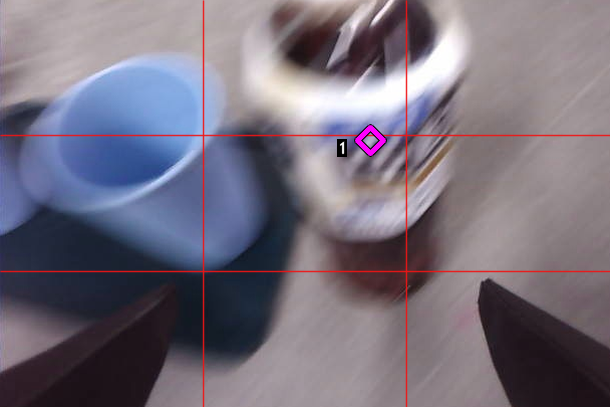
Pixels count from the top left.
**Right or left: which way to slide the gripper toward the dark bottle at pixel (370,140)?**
right

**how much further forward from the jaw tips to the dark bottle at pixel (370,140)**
0.5 in

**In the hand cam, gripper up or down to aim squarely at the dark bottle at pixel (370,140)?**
up

